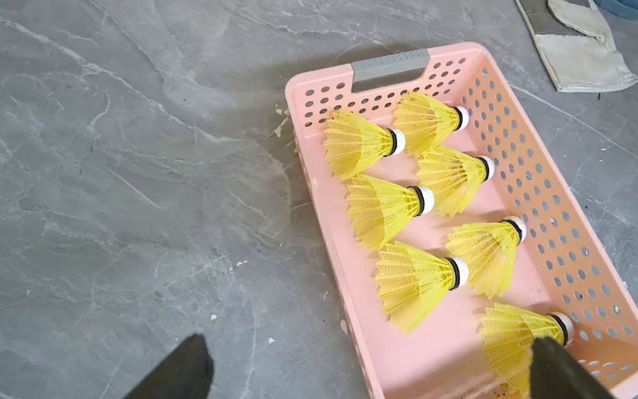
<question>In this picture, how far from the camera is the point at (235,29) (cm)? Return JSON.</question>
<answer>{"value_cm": 43.0}</answer>
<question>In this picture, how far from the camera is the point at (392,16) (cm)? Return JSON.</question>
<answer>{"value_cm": 45.9}</answer>
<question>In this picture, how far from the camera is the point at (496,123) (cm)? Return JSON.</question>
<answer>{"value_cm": 35.8}</answer>
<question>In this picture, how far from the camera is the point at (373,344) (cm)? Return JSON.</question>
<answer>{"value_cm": 33.4}</answer>
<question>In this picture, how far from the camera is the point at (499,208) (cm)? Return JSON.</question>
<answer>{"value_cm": 37.9}</answer>
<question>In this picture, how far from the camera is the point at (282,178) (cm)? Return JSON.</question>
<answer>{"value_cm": 37.6}</answer>
